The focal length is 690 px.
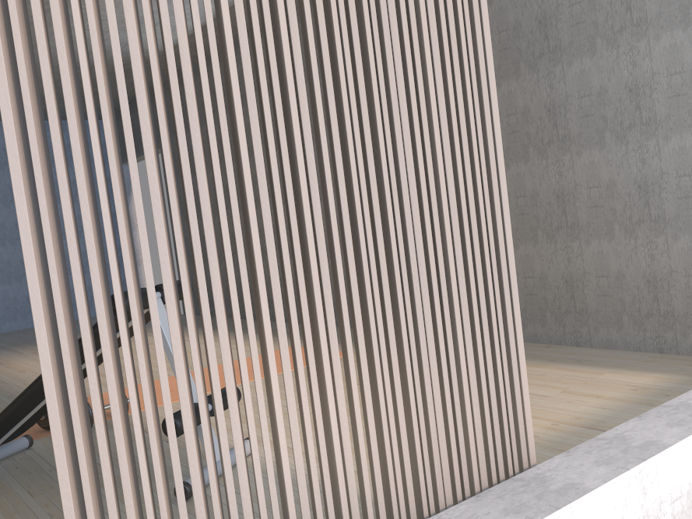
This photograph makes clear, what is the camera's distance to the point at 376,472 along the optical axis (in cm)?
141

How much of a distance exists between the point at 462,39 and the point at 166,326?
63.1 inches

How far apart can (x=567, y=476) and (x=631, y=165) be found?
2513 millimetres

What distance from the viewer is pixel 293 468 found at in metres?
2.59

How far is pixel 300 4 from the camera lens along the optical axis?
1362 millimetres

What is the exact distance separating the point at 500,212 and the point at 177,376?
0.88m

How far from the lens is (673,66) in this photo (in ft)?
11.3

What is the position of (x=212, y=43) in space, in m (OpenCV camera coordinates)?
(-0.23, -0.38, 1.21)

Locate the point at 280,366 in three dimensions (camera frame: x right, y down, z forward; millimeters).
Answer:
(-433, 706, 4550)

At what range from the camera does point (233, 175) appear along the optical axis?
122 cm

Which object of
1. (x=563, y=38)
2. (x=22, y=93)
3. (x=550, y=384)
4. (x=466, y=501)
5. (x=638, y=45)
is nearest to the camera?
(x=22, y=93)

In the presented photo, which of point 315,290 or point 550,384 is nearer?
point 315,290

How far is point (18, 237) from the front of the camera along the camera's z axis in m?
9.12

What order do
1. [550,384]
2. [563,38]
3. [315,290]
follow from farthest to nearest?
[563,38]
[550,384]
[315,290]

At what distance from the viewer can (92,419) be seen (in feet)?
11.3

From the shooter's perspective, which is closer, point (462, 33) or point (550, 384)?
point (462, 33)

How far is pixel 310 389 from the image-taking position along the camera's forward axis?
4.39 feet

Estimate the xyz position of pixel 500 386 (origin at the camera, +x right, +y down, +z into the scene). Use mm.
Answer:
(364, 300, 1639)

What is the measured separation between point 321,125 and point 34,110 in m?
0.53

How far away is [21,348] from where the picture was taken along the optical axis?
714 cm

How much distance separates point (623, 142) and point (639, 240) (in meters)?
0.52

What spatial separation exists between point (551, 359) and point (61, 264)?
3.25m
